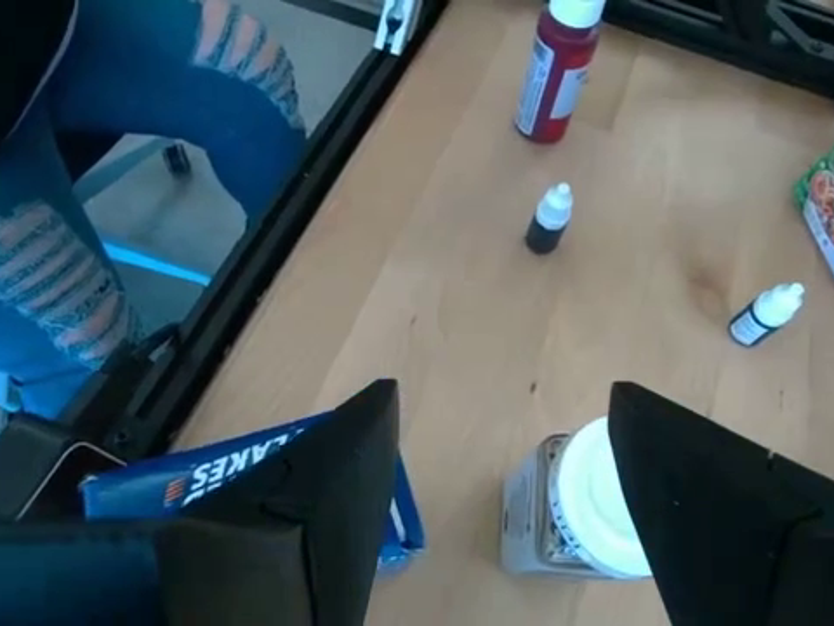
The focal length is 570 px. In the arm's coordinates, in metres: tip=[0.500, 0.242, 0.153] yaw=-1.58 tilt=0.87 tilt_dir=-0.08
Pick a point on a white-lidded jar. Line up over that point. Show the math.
White-lidded jar: at (574, 512)
Where the gripper would land: (452, 527)
Error right in the image ≈ 0.027 m
Error up in the image ≈ -0.010 m (measured parallel to the ground, though from here the point appears above the landing spot)
Image right, in the arm's axes = (cos(yaw), sin(yaw)) = (cos(-1.58), sin(-1.58)) = (-0.009, -1.000)
Image up, in the arm's axes = (-sin(yaw), cos(yaw)) = (1.000, -0.009)
Move = error right * image right + error up * image up = 0.027 * (-0.009, -1.000) + (-0.010) * (1.000, -0.009) = (-0.010, -0.027) m
New position = tip + move = (0.500, 0.242) + (-0.010, -0.027) = (0.490, 0.215) m
Distance to move = sqrt((-0.010)^2 + (-0.027)^2) = 0.029 m
Lined up before moving (within 0.02 m)? 0.029 >= 0.02, so no
